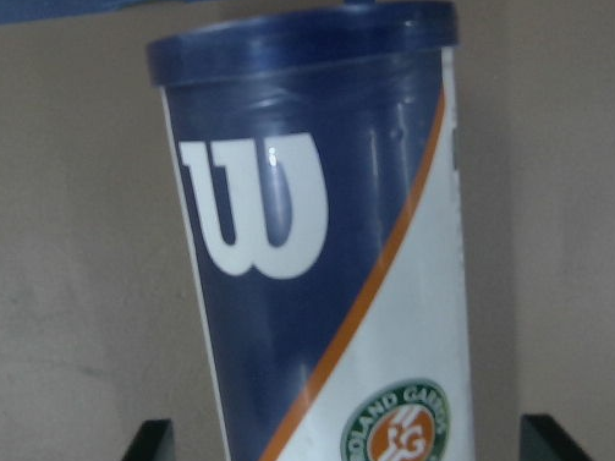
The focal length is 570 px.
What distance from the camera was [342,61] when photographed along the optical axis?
0.112m

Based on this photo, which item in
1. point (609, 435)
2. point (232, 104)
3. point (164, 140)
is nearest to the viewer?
point (232, 104)

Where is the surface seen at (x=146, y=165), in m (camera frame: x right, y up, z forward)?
(-0.053, 0.021, 0.186)

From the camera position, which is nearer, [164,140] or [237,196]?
[237,196]

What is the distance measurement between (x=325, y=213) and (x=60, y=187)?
108mm

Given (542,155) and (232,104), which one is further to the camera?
(542,155)

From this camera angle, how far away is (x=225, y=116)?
117 millimetres

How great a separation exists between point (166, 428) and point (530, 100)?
151mm

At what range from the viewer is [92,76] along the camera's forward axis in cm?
17.8

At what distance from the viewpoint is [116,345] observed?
7.96 inches

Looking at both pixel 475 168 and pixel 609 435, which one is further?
pixel 609 435

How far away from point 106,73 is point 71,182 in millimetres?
38

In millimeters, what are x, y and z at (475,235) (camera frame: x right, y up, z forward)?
(59, -2, 201)

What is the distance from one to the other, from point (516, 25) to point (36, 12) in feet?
0.496

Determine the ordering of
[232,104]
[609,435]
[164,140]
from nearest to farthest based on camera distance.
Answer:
1. [232,104]
2. [164,140]
3. [609,435]

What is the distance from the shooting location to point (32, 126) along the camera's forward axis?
181mm

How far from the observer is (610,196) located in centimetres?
20.1

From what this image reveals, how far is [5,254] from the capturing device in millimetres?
191

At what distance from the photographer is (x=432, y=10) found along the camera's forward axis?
0.130 m

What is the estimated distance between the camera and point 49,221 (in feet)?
0.620

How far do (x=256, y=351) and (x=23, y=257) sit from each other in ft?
0.342

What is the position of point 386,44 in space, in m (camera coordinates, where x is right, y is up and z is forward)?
(0.016, 0.037, 0.114)
